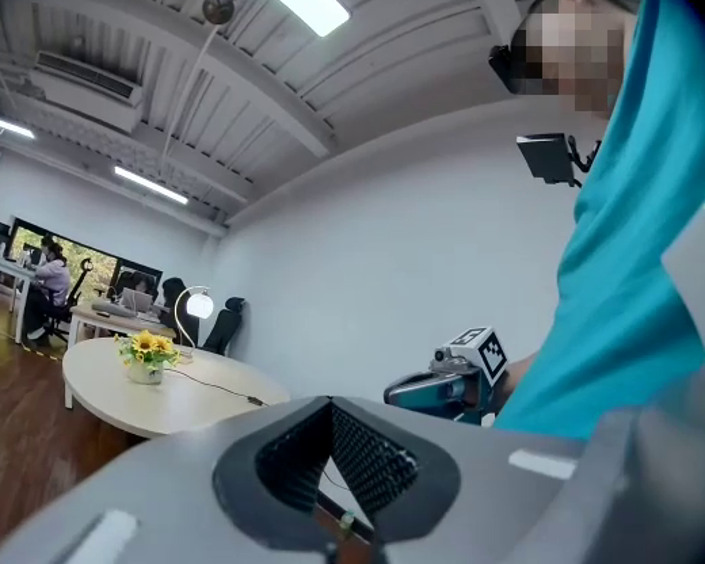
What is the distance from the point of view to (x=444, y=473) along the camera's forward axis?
0.144 ft

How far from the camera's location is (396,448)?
5.6 centimetres

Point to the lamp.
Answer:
(195, 307)

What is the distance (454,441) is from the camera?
5.9 centimetres

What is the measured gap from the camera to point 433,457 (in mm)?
51

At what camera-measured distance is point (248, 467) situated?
4.1cm
